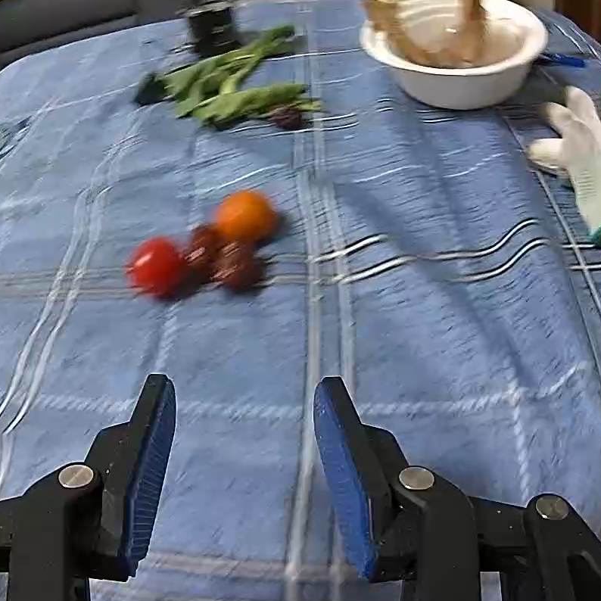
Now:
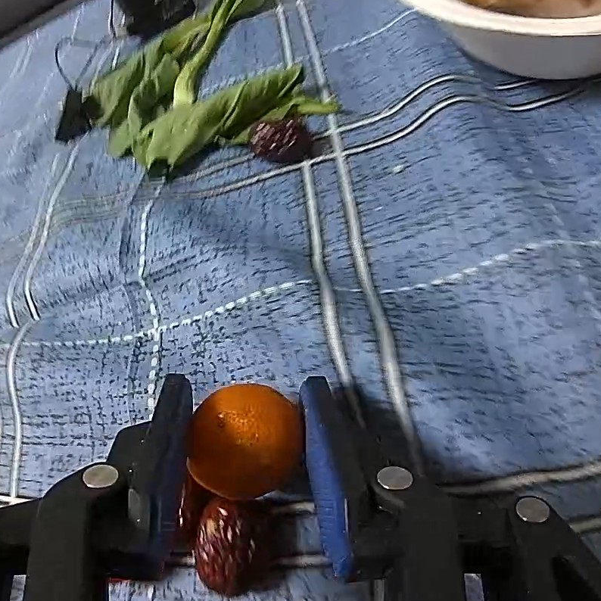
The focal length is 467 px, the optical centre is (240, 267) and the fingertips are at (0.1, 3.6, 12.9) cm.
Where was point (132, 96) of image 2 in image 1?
[193, 85]
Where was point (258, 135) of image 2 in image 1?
[273, 115]
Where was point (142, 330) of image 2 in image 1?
[196, 188]
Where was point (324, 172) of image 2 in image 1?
[307, 136]
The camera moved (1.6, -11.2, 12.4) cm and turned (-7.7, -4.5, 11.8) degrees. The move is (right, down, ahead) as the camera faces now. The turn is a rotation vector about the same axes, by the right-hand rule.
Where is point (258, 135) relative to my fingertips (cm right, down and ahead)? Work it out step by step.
Same point in image 1: (273, 115)
Lens distortion: too large to triangulate
Depth ≈ 19.7 cm
Right of the camera = (x - centre x) × depth / focal length = (258 - 240) × 19.7 / 467 = 0.8 cm
Down from the camera = (y - centre y) × depth / focal length = (135 - 267) × 19.7 / 467 = -5.6 cm
From the fingertips = (right, down, depth) - fingertips = (0.8, -5.6, 19.7) - (0.1, 3.6, 12.9) = (0.7, -9.2, 6.8) cm
Between the fingers? no
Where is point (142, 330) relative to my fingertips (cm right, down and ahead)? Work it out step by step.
Same point in image 1: (196, 188)
Lens distortion: small
Without the rotation = (196, 188) rotated by (7.7, 4.5, -11.8) degrees = (210, 130)
Shift in y = 130 - 330 = -200 px
Pixels from centre = 130 - 267 = -137 px
Depth = (focal length × move down - pixels from centre × move ahead) / shift = (467 × (-11.2) - (-137) × 12.4) / (-200) = (-5230.4 - (-1698.8)) / (-200) = -3531.6 / (-200) = 17.7 cm
Right of the camera = (x - centre x) × depth / focal length = (142 - 240) × 17.7 / 467 = -3.7 cm
Down from the camera = (y - centre y) × depth / focal length = (330 - 267) × 17.7 / 467 = 2.4 cm
From the fingertips = (right, down, depth) - fingertips = (-3.7, 2.4, 17.7) - (0.1, 3.6, 12.9) = (-3.8, -1.2, 4.8) cm
Between the fingers? no
